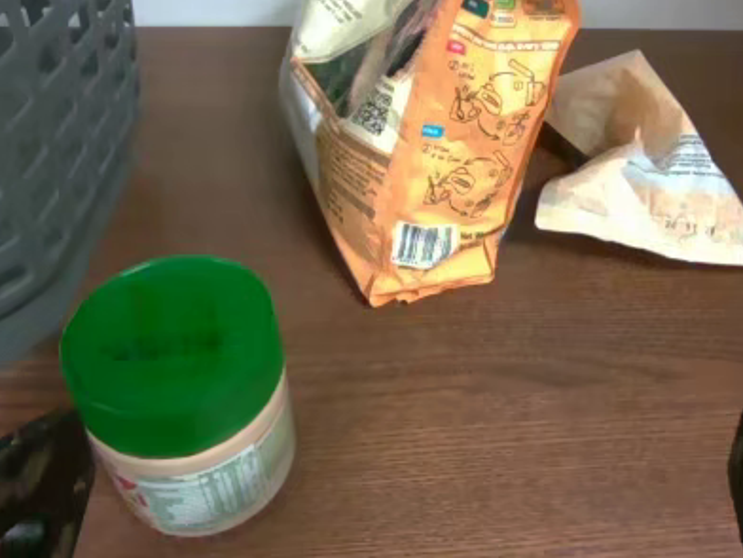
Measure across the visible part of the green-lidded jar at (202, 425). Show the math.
Real size ~ 9.8 cm
Edges: (139, 266), (241, 521)
Apparent size = sqrt((241 - 139)**2 + (521 - 266)**2) = 275 px
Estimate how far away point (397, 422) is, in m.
0.27
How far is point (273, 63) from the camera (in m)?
0.53
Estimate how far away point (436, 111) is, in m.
0.27
